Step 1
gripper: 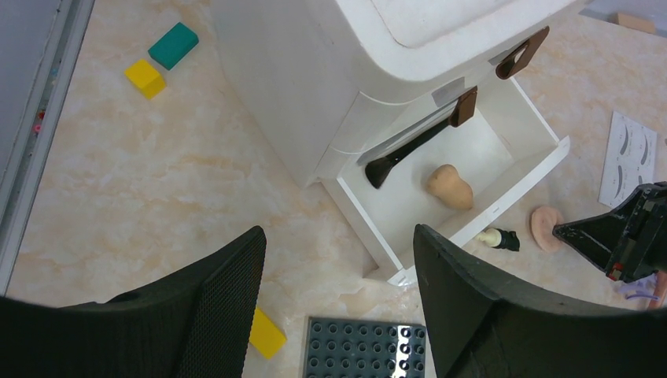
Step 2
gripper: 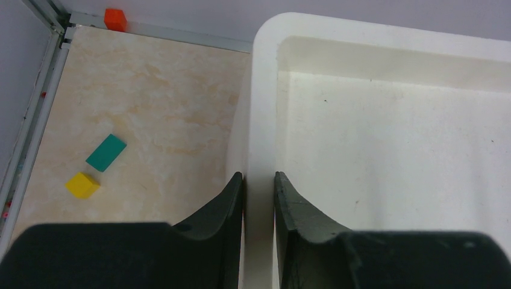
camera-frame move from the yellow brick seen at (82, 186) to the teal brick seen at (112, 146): 2.2 centimetres to the right, 5.2 centimetres up and 3.1 centimetres forward
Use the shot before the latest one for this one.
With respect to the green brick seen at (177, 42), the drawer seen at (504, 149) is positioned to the right in the frame.
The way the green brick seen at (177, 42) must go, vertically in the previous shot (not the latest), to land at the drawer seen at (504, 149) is down.
